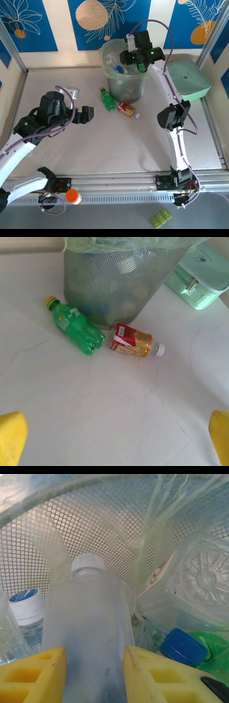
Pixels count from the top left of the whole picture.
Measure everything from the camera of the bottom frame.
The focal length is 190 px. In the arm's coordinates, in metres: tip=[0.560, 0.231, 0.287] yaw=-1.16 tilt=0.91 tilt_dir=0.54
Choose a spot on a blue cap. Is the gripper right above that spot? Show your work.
Blue cap: pixel (185, 647)
Where the gripper would land: (96, 657)
Gap right in the picture ≈ 0.057 m
Gap up in the picture ≈ 0.010 m
Picture right, in the arm's axes = (cos(yaw), sin(yaw)) = (cos(-1.16), sin(-1.16)) = (0.399, -0.917)
Picture up, in the arm's axes = (-sin(yaw), cos(yaw)) = (0.917, 0.399)
Move = gap right * picture right + gap up * picture up = 0.057 * (0.399, -0.917) + 0.010 * (0.917, 0.399) = (0.032, -0.048) m
New position = tip + move = (0.560, 0.231) + (0.032, -0.048) = (0.592, 0.183) m
Distance to move = sqrt(0.032^2 + (-0.048)^2) = 0.058 m
Lined up (within 0.02 m)? 0.058 >= 0.02, so no
